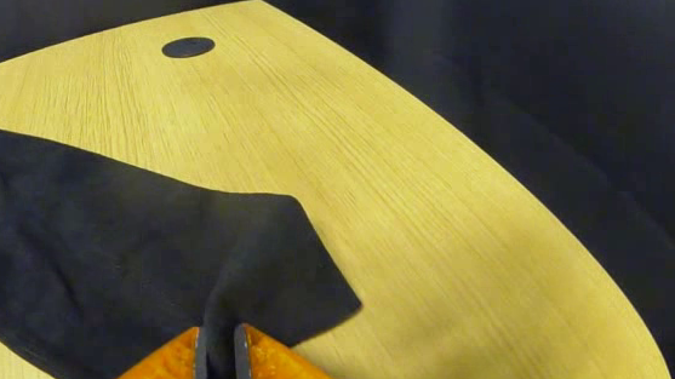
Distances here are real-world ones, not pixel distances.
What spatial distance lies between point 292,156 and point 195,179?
0.203ft

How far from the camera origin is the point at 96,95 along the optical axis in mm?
292

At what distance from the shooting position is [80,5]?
0.417 meters

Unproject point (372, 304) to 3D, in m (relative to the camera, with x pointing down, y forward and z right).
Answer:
(0.057, 0.174, 0.018)

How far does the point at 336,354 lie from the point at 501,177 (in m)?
0.168

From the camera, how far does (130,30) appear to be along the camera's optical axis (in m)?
0.423

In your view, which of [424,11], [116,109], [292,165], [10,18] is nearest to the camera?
[292,165]

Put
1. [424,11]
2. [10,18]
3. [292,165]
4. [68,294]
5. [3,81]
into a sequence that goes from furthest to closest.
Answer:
[424,11], [10,18], [3,81], [292,165], [68,294]

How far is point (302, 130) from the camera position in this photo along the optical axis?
0.883ft

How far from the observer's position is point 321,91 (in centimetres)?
31.2

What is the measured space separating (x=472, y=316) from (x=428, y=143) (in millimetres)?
138

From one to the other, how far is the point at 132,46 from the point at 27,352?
1.262 feet

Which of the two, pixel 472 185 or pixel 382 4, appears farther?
pixel 382 4

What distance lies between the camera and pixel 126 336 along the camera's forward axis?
13.8cm

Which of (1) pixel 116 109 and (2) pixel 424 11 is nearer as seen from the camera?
(1) pixel 116 109

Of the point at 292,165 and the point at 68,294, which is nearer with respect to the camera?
the point at 68,294

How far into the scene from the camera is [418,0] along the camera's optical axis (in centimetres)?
67.5

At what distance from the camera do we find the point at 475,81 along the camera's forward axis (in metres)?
0.699

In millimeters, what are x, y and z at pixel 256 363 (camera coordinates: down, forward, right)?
(62, 114, -22)

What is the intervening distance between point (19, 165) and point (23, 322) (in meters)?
0.134

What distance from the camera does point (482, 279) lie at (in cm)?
19.0

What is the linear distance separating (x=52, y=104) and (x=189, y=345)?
29.2 centimetres

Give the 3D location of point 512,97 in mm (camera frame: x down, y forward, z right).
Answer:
(-181, 658, 326)
